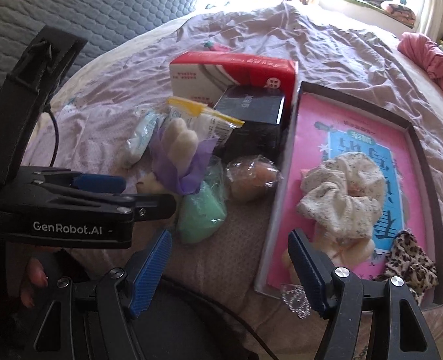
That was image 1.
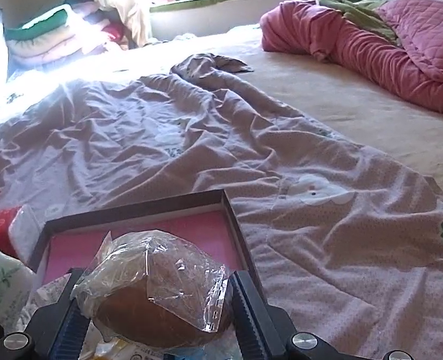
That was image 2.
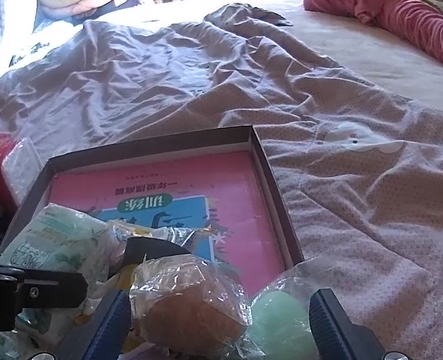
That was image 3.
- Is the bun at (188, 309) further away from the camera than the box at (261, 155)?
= No
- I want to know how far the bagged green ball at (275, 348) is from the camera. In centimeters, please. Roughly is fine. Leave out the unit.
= 14
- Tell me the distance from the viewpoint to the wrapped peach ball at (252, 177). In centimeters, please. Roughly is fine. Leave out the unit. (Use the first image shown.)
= 17
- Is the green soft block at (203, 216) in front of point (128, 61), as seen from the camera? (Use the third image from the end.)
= Yes
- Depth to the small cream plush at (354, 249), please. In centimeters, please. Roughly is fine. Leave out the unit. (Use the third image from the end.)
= 13
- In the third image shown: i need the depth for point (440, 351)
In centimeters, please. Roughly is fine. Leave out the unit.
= 15
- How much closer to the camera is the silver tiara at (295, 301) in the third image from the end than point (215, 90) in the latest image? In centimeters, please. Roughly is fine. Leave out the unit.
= 31
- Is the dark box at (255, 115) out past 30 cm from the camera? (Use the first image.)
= No
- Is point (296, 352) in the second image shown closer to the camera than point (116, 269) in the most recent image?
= Yes
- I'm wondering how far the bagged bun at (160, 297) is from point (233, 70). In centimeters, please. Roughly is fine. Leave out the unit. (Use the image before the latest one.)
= 94
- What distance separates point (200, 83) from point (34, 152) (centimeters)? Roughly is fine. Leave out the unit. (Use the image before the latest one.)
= 43
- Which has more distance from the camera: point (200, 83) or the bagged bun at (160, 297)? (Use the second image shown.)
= point (200, 83)
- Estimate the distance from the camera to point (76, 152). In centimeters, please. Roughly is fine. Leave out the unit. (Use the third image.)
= 34
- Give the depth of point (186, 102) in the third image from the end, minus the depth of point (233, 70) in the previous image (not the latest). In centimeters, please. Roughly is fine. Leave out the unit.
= -77
